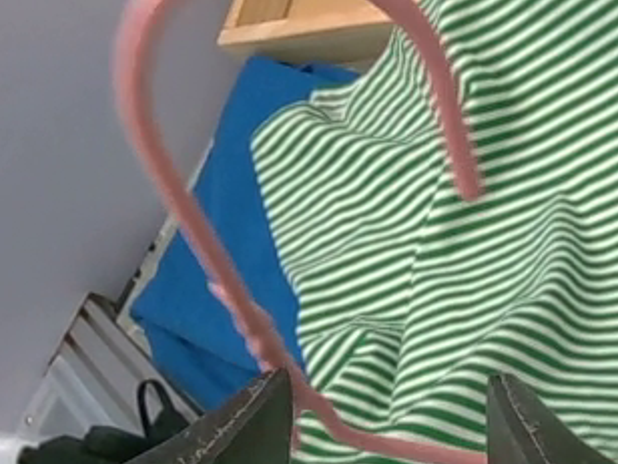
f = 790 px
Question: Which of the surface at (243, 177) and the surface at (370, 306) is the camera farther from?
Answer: The surface at (243, 177).

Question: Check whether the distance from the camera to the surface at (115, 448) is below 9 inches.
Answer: No.

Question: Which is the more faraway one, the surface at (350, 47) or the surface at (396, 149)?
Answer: The surface at (350, 47).

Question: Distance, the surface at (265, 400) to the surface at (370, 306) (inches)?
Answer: Around 15.1 inches.

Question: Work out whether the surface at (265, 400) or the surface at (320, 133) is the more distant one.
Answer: The surface at (320, 133).

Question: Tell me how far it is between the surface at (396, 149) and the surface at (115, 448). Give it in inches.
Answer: Around 10.3 inches.

